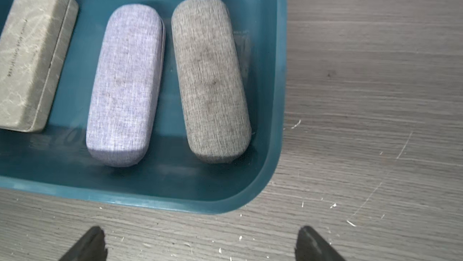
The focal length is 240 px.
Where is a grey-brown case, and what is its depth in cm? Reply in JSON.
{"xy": [211, 79], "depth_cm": 21.2}
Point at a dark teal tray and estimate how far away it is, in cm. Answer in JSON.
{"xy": [134, 199], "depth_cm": 16.8}
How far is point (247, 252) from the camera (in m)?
0.213
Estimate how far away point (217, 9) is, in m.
0.232
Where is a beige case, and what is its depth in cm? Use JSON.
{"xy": [25, 59], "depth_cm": 24.8}
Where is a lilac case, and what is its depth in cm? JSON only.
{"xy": [124, 85], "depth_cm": 22.8}
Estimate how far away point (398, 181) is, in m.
0.207
